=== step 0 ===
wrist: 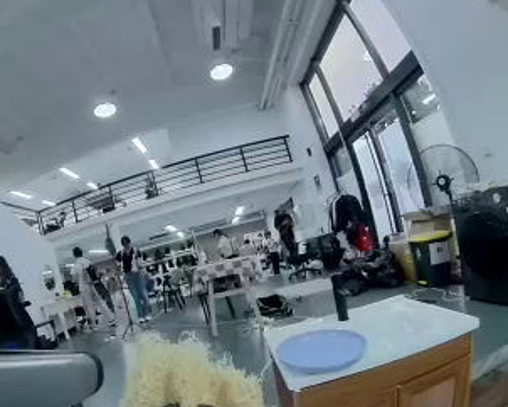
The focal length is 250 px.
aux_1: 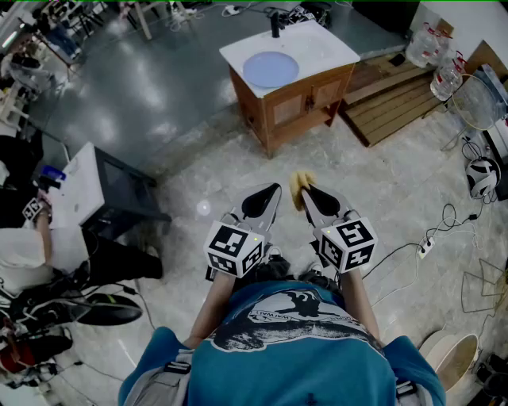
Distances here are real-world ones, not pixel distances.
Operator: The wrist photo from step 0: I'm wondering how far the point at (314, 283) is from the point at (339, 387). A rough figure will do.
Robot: 12 feet
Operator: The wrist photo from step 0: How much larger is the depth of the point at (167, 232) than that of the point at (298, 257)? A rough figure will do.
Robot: 5 feet
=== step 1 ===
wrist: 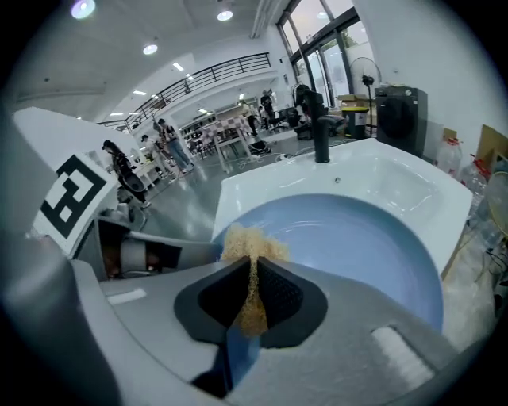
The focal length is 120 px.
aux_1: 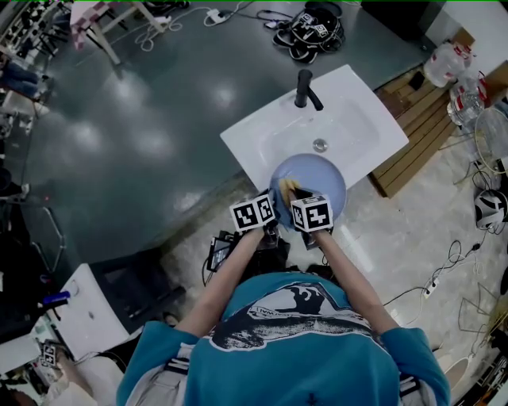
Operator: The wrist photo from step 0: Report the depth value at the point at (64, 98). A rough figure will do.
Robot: 17 feet
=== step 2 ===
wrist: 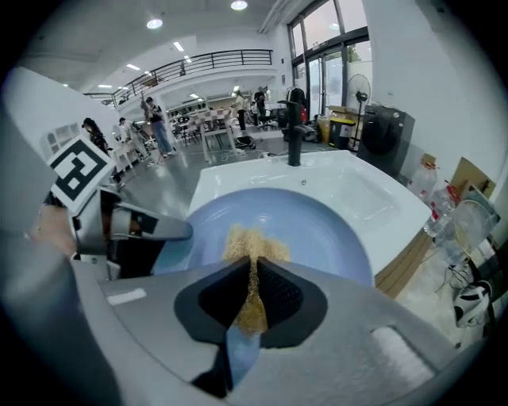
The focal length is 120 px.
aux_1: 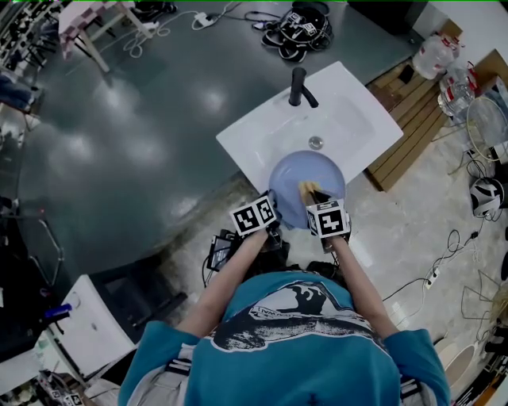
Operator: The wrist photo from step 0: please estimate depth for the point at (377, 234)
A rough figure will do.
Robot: 16 feet
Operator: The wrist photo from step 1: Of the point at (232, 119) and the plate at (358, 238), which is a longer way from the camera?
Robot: The point at (232, 119)
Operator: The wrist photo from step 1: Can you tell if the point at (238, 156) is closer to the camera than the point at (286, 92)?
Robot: Yes
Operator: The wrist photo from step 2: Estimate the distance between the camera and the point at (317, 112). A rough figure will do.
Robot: 10 feet
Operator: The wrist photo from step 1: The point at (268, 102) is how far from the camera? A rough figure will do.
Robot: 12 feet
